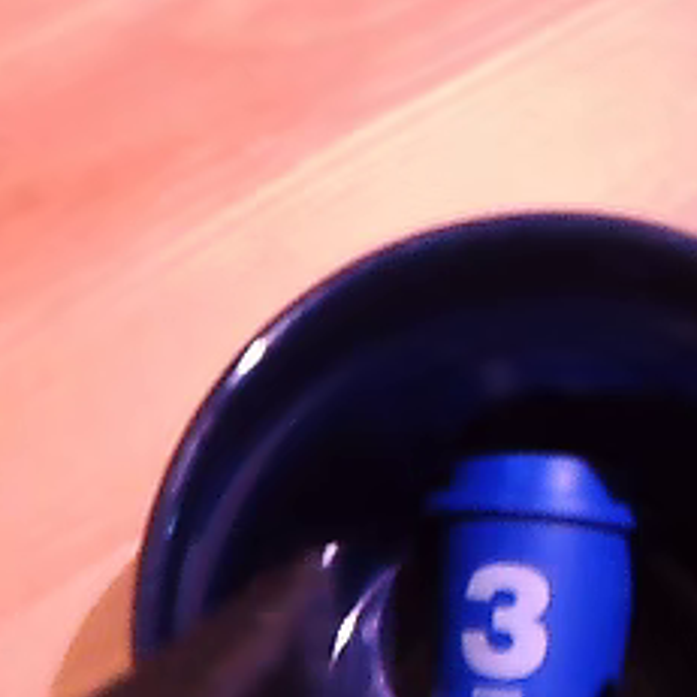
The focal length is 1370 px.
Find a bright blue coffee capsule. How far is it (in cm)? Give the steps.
Pixel: (535, 568)
Edges: (442, 624), (626, 624)
Apparent size = 626 − 442 = 184 px
Real size ≈ 2.5 cm
Distance = focal length × real size ÷ apparent size = 1370 × 2.5 ÷ 184 = 18.6 cm
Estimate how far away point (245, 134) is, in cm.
25.6
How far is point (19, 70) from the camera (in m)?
0.26
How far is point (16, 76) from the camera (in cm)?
25.9
